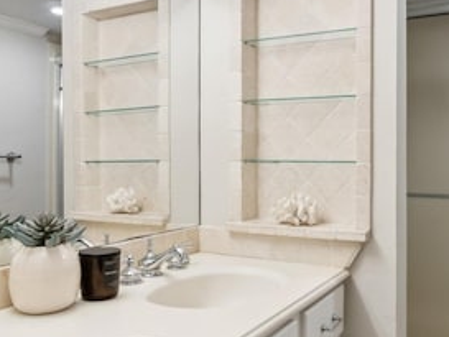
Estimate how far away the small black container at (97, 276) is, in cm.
125.3
